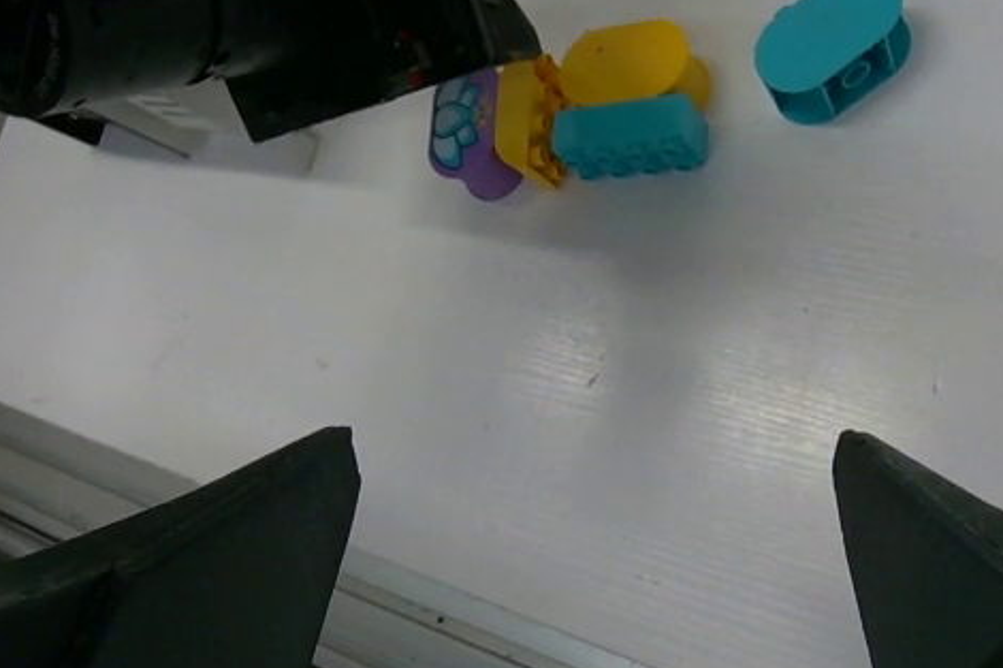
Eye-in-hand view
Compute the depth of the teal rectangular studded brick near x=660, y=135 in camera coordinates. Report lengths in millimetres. about 355 millimetres
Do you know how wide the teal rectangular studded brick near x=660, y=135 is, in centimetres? about 3.2 centimetres
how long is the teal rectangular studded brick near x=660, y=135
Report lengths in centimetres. about 6.9 centimetres
